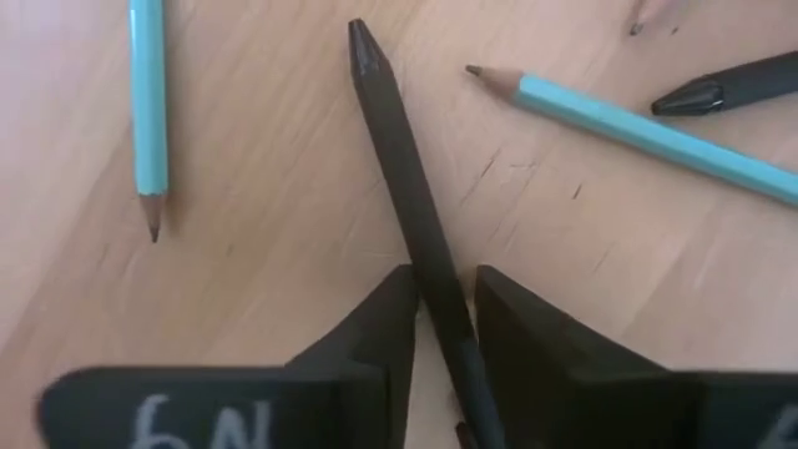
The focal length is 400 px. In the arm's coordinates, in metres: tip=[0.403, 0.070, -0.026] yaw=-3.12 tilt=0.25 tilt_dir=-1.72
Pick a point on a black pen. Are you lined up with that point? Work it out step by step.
Black pen: at (761, 80)
Spot straight below the gripper: (437, 289)
Error right in the image ~ 0.062 m
Error up in the image ~ 0.051 m
Image right, in the arm's axes = (cos(yaw), sin(yaw)) = (cos(-3.12), sin(-3.12)) = (-1.000, -0.022)
Image up, in the arm's axes = (-sin(yaw), cos(yaw)) = (0.022, -1.000)
Move = error right * image right + error up * image up = 0.062 * (-1.000, -0.022) + 0.051 * (0.022, -1.000) = (-0.061, -0.052) m
New position = tip + move = (0.403, 0.070) + (-0.061, -0.052) = (0.342, 0.018) m
Distance to move = sqrt((-0.061)**2 + (-0.052)**2) = 0.080 m
Lined up (within 0.02 m)? 0.080 >= 0.02, so no
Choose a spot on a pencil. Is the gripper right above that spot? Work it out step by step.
Pencil: at (147, 85)
Spot straight below the gripper: (437, 289)
Error right in the image ~ -0.060 m
Error up in the image ~ 0.048 m
Image right, in the arm's axes = (cos(yaw), sin(yaw)) = (cos(-3.12), sin(-3.12)) = (-1.000, -0.022)
Image up, in the arm's axes = (-sin(yaw), cos(yaw)) = (0.022, -1.000)
Move = error right * image right + error up * image up = -0.060 * (-1.000, -0.022) + 0.048 * (0.022, -1.000) = (0.061, -0.047) m
New position = tip + move = (0.403, 0.070) + (0.061, -0.047) = (0.464, 0.023) m
Distance to move = sqrt(0.061**2 + (-0.047)**2) = 0.077 m
Lined up (within 0.02 m)? 0.077 >= 0.02, so no
